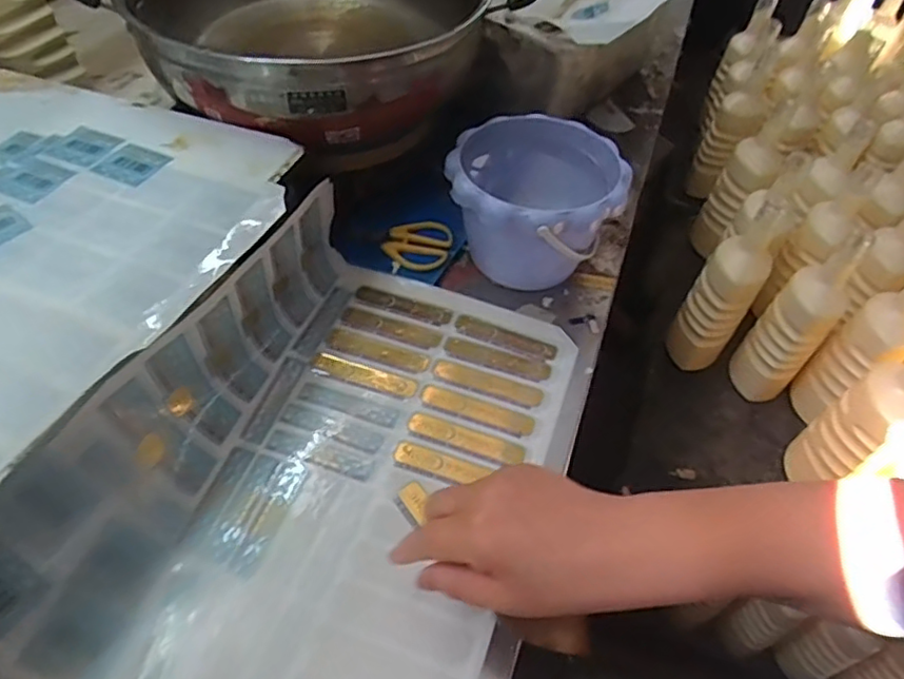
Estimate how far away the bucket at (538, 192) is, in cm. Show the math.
Opposite edges: (444, 174), (632, 174)
Actual size ≈ 17.7 cm
Size in pixels = 632 − 444 = 188 px
Focal length ≈ 640 px
Depth = focal length × actual size / size in pixels = 640 × 17.7 / 188 = 60.3 cm
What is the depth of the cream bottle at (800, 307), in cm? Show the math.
Opposite edges: (867, 232), (740, 395)
Actual size ≈ 25.5 cm
Size in pixels = √((867 − 740)² + (395 − 232)²) = 207 px
Depth = focal length × actual size / size in pixels = 640 × 25.5 / 207 = 78.8 cm
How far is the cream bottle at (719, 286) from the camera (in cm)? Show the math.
Opposite edges: (778, 201), (678, 368)
Actual size ≈ 24.8 cm
Size in pixels = √((778 − 678)² + (368 − 201)²) = 195 px
Depth = focal length × actual size / size in pixels = 640 × 24.8 / 195 = 81.4 cm
